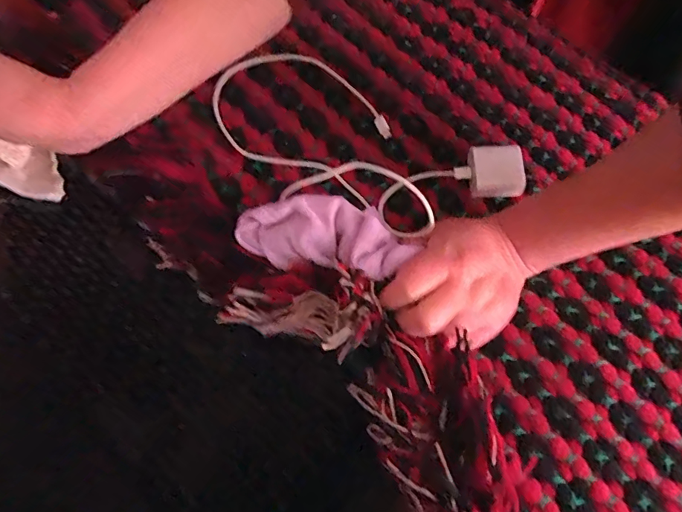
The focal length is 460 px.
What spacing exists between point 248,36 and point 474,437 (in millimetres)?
338

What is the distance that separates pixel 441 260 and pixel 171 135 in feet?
0.859

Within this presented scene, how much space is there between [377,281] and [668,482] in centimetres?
24.4

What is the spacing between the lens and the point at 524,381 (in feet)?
1.129

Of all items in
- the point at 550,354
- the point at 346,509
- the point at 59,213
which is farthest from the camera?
the point at 59,213

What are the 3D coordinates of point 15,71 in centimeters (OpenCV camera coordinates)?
(-23.1, -13.2, 33.6)

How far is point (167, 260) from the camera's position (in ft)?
1.244

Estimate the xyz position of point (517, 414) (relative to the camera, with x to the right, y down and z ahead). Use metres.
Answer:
(0.127, 0.114, 0.329)

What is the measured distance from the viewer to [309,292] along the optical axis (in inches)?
13.48

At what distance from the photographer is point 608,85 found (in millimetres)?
444

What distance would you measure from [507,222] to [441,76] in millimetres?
189

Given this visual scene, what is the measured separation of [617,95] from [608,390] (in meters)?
0.288

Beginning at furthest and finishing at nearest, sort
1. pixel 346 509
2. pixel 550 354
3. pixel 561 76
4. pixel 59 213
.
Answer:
pixel 561 76
pixel 59 213
pixel 550 354
pixel 346 509

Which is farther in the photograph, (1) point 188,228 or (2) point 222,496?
(1) point 188,228

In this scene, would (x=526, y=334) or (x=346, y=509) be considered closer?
(x=346, y=509)

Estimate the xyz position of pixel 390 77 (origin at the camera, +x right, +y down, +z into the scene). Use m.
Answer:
(0.051, -0.180, 0.456)

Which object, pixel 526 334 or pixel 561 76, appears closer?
pixel 526 334

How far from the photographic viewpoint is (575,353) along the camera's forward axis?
1.150 ft

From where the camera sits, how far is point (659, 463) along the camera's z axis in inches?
12.63

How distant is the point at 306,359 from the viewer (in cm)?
37.2

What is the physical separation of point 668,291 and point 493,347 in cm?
15.7

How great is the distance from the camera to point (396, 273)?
1.084 ft

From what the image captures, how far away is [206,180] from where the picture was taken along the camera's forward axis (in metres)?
0.394
